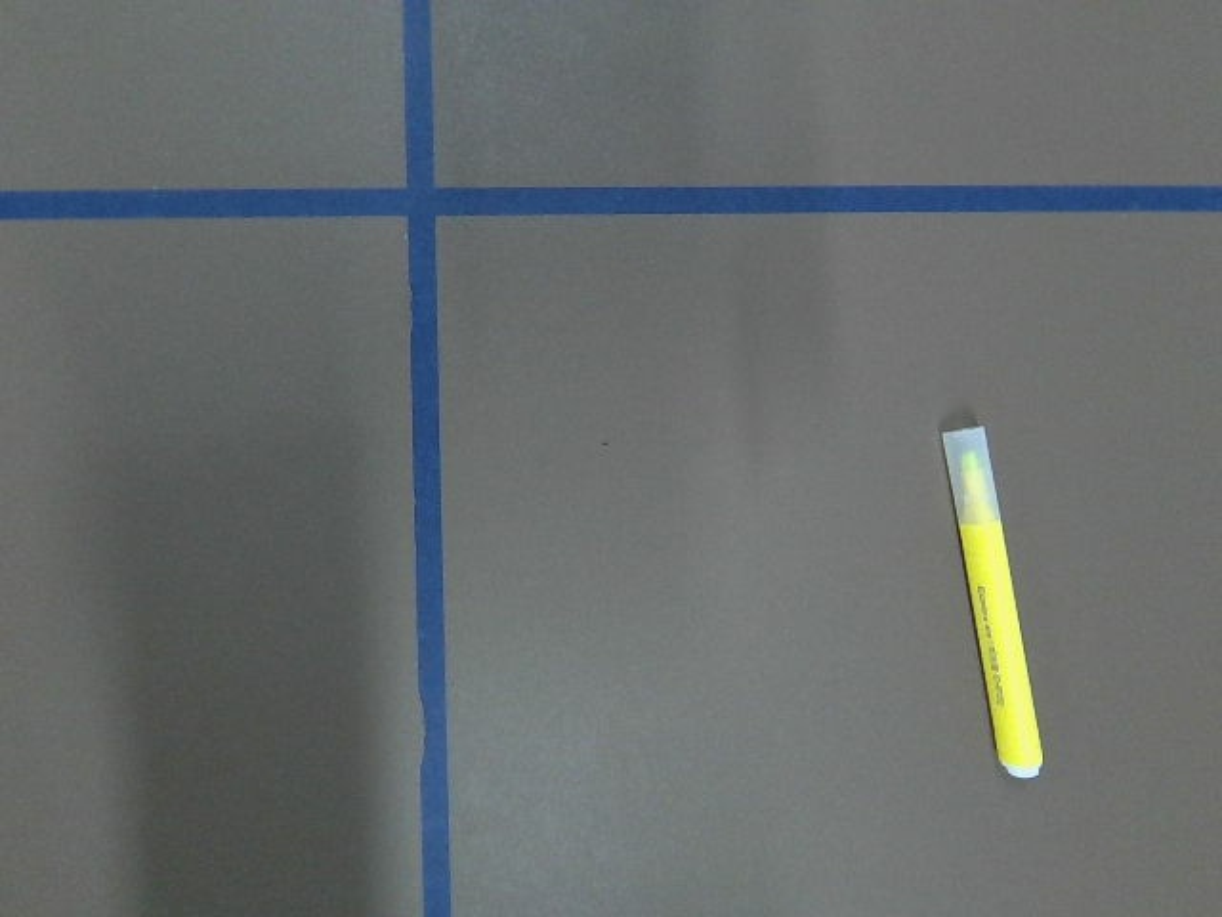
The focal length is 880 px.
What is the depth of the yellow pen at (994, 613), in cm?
33.4
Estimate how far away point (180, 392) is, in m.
0.32
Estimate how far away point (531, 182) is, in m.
0.33
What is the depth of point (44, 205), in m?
0.31
